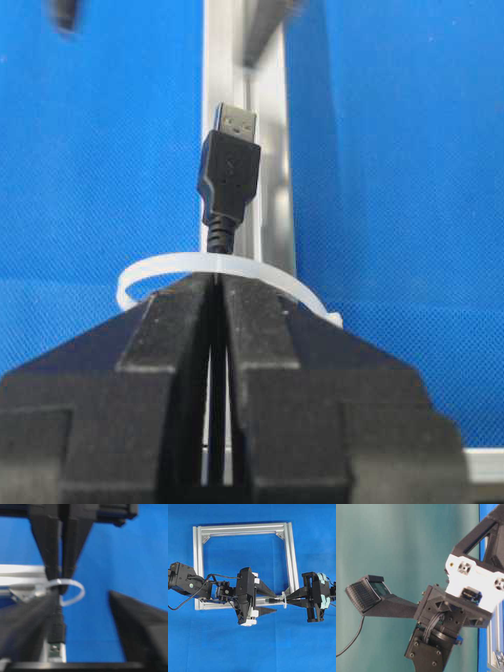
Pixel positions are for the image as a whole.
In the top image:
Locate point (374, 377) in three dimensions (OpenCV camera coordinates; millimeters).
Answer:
(15, 15, 84)

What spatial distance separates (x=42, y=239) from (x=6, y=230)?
1.4cm

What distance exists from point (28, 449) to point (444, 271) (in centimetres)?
19.9

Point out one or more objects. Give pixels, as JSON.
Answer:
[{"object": "wire", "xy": [218, 236]}]

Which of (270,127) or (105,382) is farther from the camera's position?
(270,127)

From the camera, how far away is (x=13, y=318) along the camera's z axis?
228 millimetres

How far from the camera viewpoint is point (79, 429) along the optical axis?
0.07 meters

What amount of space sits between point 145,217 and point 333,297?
0.07m

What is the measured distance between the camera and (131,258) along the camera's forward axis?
24.1cm

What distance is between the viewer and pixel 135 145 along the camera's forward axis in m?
0.26

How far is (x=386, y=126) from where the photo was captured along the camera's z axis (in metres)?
0.27

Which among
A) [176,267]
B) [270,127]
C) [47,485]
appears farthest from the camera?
[270,127]

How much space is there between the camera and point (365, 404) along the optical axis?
0.257ft

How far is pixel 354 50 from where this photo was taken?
29.2 centimetres

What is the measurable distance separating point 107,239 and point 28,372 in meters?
0.16

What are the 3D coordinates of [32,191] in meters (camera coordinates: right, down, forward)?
(-0.082, -0.023, 0.251)

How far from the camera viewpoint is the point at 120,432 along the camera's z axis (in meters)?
0.07

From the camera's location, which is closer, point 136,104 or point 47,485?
point 47,485
